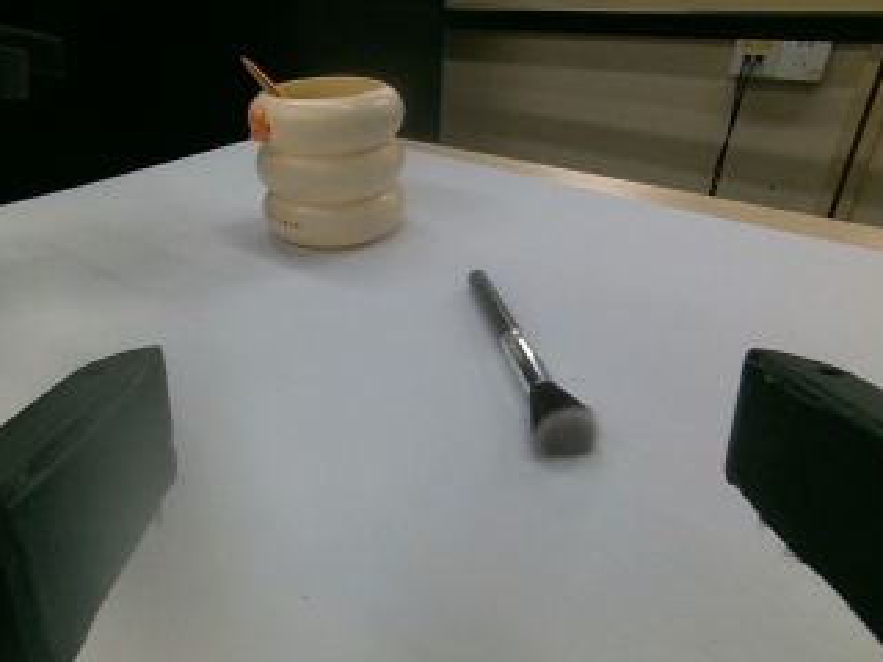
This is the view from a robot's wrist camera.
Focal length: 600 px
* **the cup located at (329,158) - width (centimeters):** 10
